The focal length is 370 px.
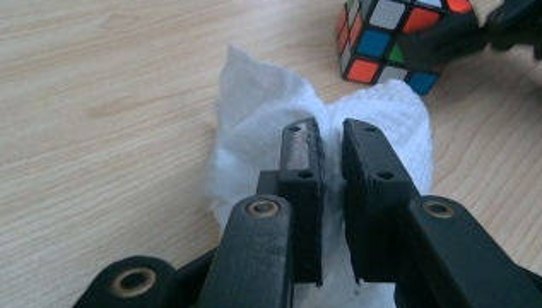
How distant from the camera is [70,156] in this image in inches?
6.11

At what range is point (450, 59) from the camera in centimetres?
18.6

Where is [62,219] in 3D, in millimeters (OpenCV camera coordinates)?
(-75, 24, 140)

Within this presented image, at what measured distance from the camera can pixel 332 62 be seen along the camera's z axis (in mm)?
226

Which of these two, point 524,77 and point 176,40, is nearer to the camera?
point 176,40

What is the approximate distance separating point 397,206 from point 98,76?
0.161 meters

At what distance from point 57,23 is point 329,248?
0.189m

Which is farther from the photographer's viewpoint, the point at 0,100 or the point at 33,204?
the point at 0,100

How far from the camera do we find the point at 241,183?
0.114 m

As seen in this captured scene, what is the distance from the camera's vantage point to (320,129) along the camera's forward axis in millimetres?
102

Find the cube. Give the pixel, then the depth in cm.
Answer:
(394,17), 18.4 cm

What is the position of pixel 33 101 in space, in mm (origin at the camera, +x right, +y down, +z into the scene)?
(-103, -23, 167)

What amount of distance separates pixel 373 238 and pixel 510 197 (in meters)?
0.156

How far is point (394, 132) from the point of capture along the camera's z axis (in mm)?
123

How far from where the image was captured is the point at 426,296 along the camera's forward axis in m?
0.063

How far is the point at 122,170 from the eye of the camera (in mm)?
156

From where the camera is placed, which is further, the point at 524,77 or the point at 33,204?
the point at 524,77
